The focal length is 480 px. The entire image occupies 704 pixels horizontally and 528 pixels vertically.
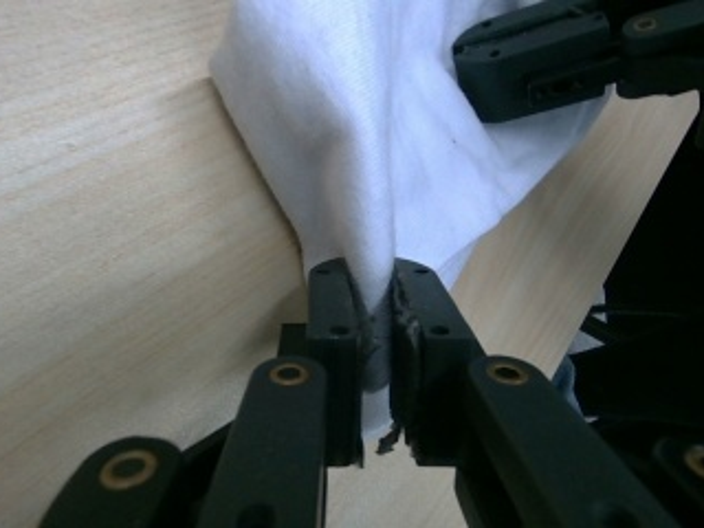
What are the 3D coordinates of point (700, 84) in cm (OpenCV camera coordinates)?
(9.2, -4.7, 12.9)

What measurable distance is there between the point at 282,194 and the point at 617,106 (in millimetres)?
249

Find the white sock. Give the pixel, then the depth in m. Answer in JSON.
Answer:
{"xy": [381, 141], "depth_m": 0.090}

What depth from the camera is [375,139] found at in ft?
0.289

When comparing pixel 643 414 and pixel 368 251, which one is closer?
pixel 368 251

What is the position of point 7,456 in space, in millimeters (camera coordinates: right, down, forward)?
(-58, 32, 77)

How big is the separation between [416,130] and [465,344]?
7.7 cm

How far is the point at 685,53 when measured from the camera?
4.99 inches

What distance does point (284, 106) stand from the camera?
3.38 inches

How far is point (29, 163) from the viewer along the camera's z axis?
0.275 ft

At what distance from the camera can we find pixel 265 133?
91 mm

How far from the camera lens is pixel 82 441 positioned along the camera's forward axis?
0.276 feet

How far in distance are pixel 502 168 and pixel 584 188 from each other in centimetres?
9.3

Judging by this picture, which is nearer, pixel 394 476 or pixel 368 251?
pixel 368 251

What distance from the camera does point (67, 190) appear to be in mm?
87

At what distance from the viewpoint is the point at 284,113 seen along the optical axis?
0.284 feet

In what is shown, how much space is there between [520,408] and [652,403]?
0.442 m

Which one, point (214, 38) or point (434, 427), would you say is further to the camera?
point (214, 38)
